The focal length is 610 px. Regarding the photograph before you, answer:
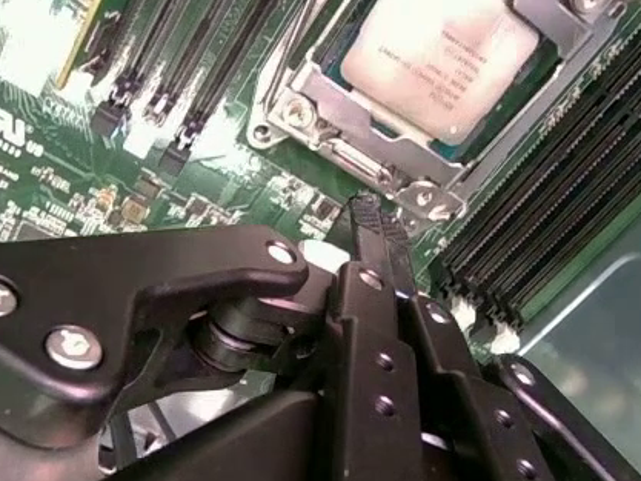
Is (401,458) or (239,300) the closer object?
(401,458)

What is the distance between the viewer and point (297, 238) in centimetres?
20.5

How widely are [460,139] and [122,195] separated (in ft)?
0.348

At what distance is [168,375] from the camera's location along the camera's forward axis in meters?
0.102

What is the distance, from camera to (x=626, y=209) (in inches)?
7.85

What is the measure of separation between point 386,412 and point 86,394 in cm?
4.0

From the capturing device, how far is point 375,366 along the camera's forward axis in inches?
3.55

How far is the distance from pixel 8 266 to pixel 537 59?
0.152 meters

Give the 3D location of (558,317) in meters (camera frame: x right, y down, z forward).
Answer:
(0.084, 0.027, 0.214)

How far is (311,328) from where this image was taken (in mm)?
113

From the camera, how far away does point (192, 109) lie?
179mm

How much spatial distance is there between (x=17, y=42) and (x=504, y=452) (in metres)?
0.165

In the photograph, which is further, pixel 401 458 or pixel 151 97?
pixel 151 97

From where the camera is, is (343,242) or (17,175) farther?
(17,175)

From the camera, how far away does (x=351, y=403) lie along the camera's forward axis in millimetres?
79

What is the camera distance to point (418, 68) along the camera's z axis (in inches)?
6.72

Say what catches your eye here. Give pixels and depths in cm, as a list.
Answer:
- metal-framed motherboard socket [308, 99]: 17.6 cm
- cpu [452, 49]: 16.9 cm

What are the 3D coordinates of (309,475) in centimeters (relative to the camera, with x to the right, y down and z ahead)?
(-0.1, 2.8, 7.2)
